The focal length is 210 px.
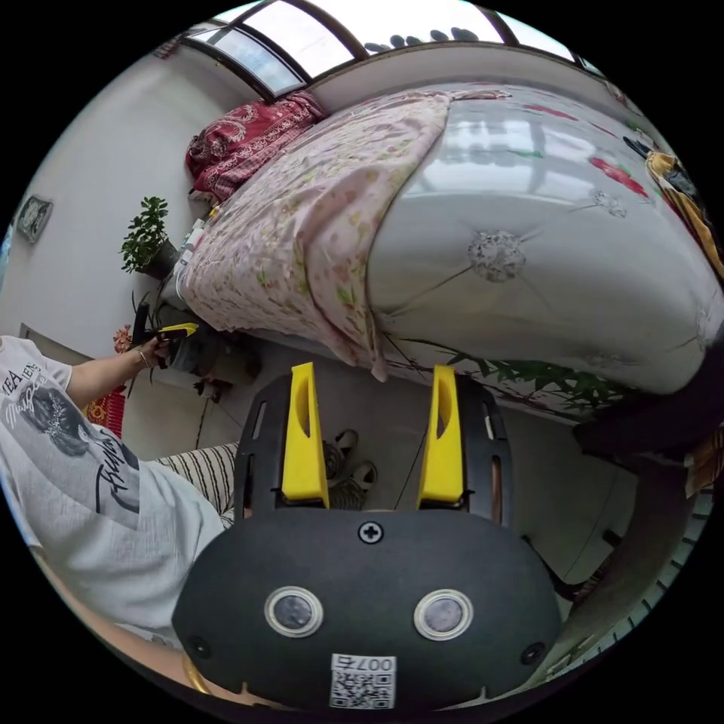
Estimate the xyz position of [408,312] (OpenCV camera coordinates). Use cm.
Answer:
(3.6, -4.6, 16.5)

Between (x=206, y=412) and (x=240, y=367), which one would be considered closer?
(x=240, y=367)

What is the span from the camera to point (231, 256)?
272mm

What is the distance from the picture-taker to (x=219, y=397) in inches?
63.03

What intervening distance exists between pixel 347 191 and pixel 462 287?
0.421 ft

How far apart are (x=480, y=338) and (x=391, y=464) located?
2.759 ft

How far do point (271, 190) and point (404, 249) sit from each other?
1.390 feet

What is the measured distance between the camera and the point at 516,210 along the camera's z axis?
0.283ft

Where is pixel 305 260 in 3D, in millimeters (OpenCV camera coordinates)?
(-53, -99, 174)

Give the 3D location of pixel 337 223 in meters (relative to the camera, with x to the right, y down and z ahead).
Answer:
(-0.022, -0.121, 0.150)

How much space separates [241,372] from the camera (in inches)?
54.08

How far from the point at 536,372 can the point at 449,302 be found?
0.143 metres

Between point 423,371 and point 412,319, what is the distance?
241 mm

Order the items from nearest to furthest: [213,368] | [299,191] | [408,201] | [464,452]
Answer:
[464,452] → [408,201] → [299,191] → [213,368]

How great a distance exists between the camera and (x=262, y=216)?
26.1 cm

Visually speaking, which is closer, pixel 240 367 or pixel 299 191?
pixel 299 191

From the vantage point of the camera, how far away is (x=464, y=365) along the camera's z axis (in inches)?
10.11

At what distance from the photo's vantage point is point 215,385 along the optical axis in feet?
5.122

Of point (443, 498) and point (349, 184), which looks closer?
point (443, 498)

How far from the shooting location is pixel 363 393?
40.57 inches

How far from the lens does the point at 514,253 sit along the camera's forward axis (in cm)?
9.0

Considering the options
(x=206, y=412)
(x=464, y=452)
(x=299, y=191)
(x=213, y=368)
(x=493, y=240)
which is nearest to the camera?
(x=464, y=452)

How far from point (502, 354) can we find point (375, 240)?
13.7 centimetres
